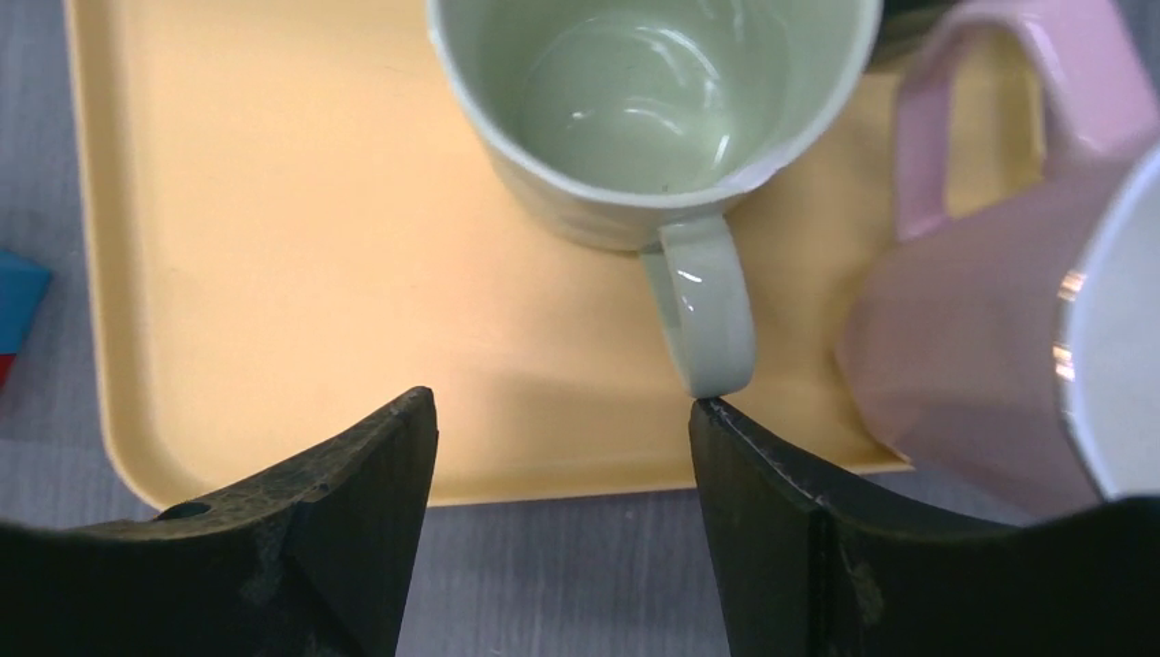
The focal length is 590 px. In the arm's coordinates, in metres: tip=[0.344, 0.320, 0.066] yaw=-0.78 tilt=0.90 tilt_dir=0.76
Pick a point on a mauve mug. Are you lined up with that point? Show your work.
Mauve mug: pixel (1000, 348)
Where the gripper would land if lowered vertically: (557, 392)
Error right in the picture ≈ 0.074 m
Error up in the picture ≈ 0.015 m
Picture right, in the arm's axes = (cos(yaw), sin(yaw)) = (cos(-0.78), sin(-0.78)) = (0.711, -0.703)
Picture up, in the arm's axes = (-sin(yaw), cos(yaw)) = (0.703, 0.711)
Move = error right × picture right + error up × picture up = 0.074 × (0.711, -0.703) + 0.015 × (0.703, 0.711) = (0.063, -0.041) m
Goal = tip + move = (0.344, 0.320) + (0.063, -0.041) = (0.407, 0.279) m
Distance to move = √(0.063² + (-0.041)²) = 0.075 m
Lined up (within 0.02 m)? 0.075 ≥ 0.02, so no
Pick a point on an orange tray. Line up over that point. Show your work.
Orange tray: pixel (327, 273)
Where the gripper would land if lowered vertically: (557, 392)
Error right in the picture ≈ -0.078 m
Error up in the picture ≈ 0.041 m
Picture right, in the arm's axes = (cos(yaw), sin(yaw)) = (cos(-0.78), sin(-0.78)) = (0.711, -0.703)
Picture up, in the arm's axes = (-sin(yaw), cos(yaw)) = (0.703, 0.711)
Move = error right × picture right + error up × picture up = -0.078 × (0.711, -0.703) + 0.041 × (0.703, 0.711) = (-0.027, 0.084) m
Goal = tip + move = (0.344, 0.320) + (-0.027, 0.084) = (0.317, 0.404) m
Distance to move = √((-0.027)² + 0.084²) = 0.088 m
Lined up to begin with (within 0.02 m)? 0.088 ≥ 0.02, so no
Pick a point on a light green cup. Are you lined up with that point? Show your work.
Light green cup: pixel (646, 103)
Where the gripper would land if lowered vertically: (557, 392)
Error right in the picture ≈ 0.030 m
Error up in the picture ≈ 0.097 m
Picture right, in the arm's axes = (cos(yaw), sin(yaw)) = (cos(-0.78), sin(-0.78)) = (0.711, -0.703)
Picture up, in the arm's axes = (-sin(yaw), cos(yaw)) = (0.703, 0.711)
Move = error right × picture right + error up × picture up = 0.030 × (0.711, -0.703) + 0.097 × (0.703, 0.711) = (0.090, 0.048) m
Goal = tip + move = (0.344, 0.320) + (0.090, 0.048) = (0.434, 0.368) m
Distance to move = √(0.090² + 0.048²) = 0.102 m
Lined up (within 0.02 m)? 0.102 ≥ 0.02, so no
